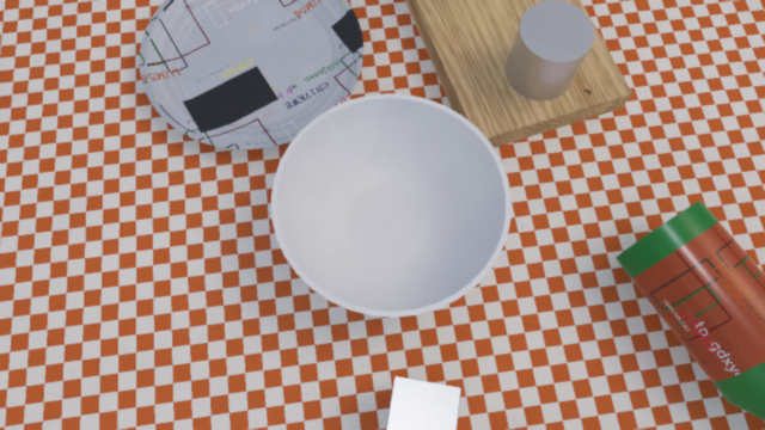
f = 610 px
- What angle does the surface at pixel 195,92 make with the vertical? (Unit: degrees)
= 89
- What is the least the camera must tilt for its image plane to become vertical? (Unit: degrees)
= 70
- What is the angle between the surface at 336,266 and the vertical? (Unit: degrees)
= 49
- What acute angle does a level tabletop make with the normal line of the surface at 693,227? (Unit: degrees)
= 88
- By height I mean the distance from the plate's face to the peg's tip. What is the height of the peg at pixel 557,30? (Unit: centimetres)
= 4
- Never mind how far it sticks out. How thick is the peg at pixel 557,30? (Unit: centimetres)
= 4
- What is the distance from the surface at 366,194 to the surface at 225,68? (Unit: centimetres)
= 13
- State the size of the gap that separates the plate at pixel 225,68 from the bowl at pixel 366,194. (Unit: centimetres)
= 2
